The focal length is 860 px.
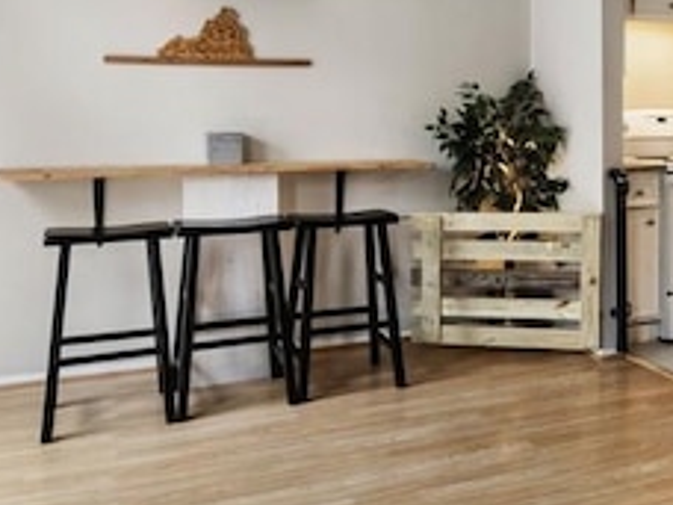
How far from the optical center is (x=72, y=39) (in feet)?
13.0

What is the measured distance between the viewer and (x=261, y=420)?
354 centimetres

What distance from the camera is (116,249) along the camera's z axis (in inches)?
162

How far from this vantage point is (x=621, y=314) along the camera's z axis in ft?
13.4

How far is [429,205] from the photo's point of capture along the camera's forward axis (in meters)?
4.48

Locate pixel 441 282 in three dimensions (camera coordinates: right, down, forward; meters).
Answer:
(0.55, 0.14, 4.30)

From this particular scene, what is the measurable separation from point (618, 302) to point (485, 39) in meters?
1.54

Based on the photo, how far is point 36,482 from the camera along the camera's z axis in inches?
122

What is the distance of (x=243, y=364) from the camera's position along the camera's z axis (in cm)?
413

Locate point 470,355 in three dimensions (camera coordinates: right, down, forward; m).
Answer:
(0.68, 0.49, 4.21)

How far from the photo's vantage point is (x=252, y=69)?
13.7 ft

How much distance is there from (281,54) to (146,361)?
1557mm

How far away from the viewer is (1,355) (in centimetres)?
413

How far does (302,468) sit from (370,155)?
5.92 ft

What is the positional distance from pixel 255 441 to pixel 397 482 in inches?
25.9

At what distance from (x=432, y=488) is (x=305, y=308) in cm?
109

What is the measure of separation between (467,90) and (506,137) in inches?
15.2

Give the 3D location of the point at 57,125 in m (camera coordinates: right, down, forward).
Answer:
(-1.18, -0.58, 4.00)
